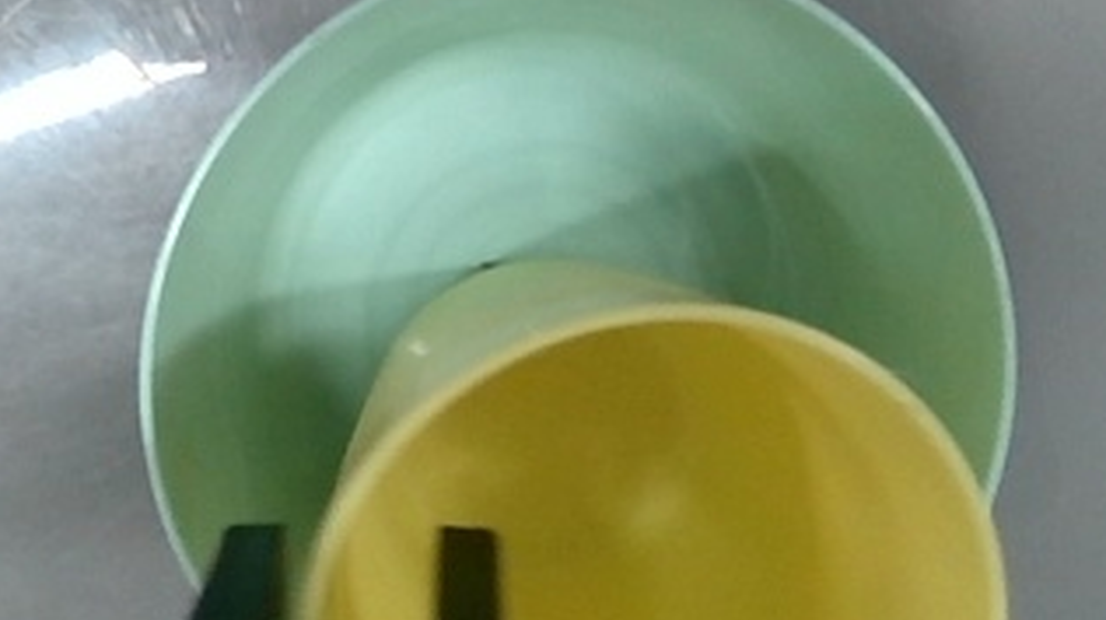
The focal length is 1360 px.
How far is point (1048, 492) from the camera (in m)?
0.241
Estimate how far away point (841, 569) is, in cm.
17.5
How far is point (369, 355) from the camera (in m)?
0.230
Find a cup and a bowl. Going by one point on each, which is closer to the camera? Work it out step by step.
Cup: at (712, 593), depth ≈ 20.1 cm
Bowl: at (537, 152), depth ≈ 23.0 cm
Depths: 20.1 < 23.0
Answer: cup
